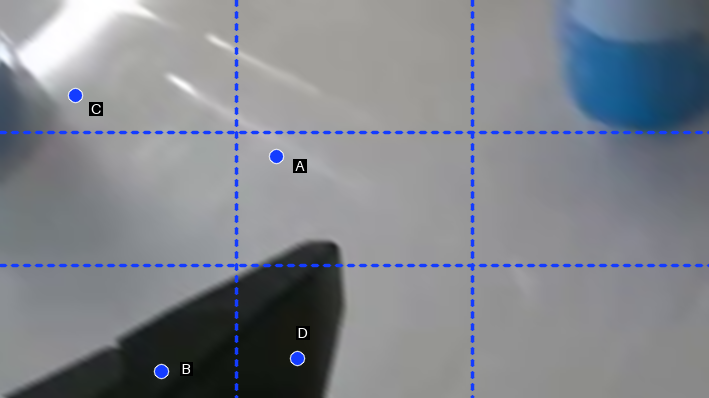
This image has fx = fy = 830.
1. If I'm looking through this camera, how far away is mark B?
roughly 7.5 centimeters
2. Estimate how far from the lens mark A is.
roughly 35.8 centimeters
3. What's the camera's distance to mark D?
roughly 9.6 centimeters
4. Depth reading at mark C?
roughly 41.0 centimeters
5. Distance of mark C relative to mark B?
roughly 35.8 centimeters
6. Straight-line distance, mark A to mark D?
roughly 26.5 centimeters
